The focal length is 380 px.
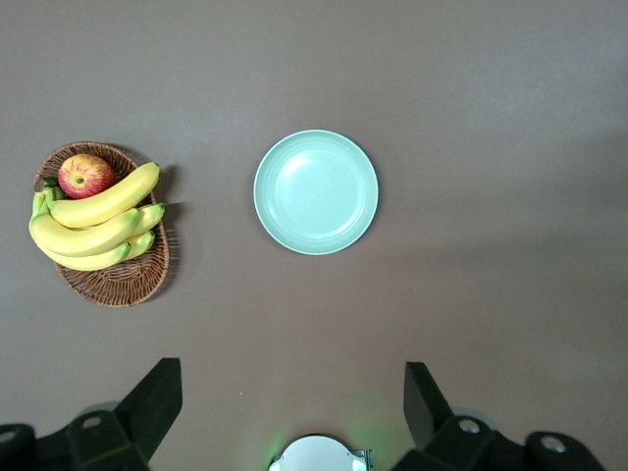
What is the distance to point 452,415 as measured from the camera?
0.115 metres

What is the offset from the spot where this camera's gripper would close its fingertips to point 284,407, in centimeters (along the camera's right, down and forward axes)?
(-5.2, 25.6, 55.3)

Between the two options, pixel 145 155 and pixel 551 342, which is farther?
pixel 551 342

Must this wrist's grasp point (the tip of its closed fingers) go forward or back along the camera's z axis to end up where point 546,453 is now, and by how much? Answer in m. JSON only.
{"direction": "back", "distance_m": 0.072}

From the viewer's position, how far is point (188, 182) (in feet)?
2.076

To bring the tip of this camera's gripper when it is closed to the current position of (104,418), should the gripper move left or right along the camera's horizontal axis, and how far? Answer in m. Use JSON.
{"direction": "left", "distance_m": 0.049}

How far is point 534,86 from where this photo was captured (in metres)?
0.581

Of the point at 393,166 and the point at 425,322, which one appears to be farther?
the point at 425,322

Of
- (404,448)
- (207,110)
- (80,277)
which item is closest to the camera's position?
(207,110)

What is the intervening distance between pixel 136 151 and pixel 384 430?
670 mm

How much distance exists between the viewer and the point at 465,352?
678 millimetres

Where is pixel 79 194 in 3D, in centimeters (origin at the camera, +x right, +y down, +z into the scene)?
(-35.9, -6.8, 57.1)

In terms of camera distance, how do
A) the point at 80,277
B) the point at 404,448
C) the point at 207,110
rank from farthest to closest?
the point at 404,448, the point at 80,277, the point at 207,110

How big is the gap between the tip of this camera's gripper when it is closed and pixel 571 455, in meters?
0.103

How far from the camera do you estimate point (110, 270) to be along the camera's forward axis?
0.661 m

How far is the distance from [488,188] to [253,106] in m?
0.401

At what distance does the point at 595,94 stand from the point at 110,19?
29.76 inches

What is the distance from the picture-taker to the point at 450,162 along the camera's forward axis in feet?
2.002

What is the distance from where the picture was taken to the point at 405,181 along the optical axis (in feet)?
2.030

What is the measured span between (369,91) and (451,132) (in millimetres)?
146

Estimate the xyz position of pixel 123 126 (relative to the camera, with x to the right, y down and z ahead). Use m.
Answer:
(-0.316, -0.185, 0.616)

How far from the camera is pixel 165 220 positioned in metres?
0.648

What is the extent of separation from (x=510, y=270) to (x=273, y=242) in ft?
1.334

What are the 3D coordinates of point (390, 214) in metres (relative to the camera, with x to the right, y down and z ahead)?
(0.121, -0.042, 0.631)

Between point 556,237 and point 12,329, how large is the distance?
0.987 meters

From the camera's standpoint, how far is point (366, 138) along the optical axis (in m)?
0.607

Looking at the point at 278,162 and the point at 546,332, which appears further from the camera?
the point at 546,332
